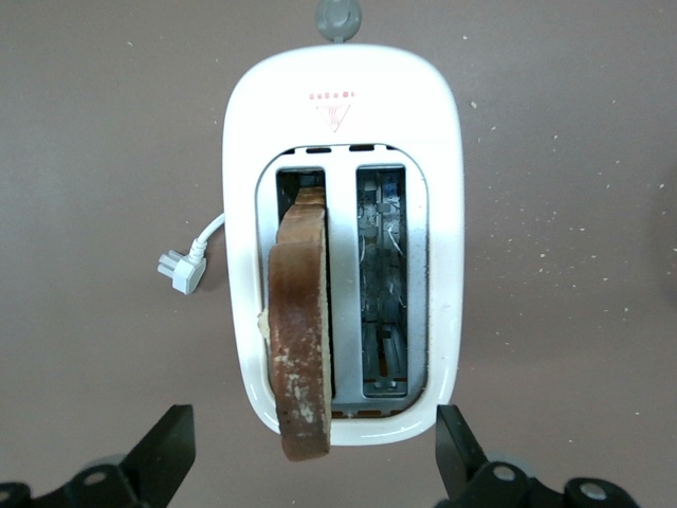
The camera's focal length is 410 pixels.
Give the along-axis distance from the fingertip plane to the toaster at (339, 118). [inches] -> 2.0
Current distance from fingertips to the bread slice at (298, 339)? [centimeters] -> 3.8
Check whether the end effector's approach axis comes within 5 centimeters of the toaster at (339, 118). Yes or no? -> no
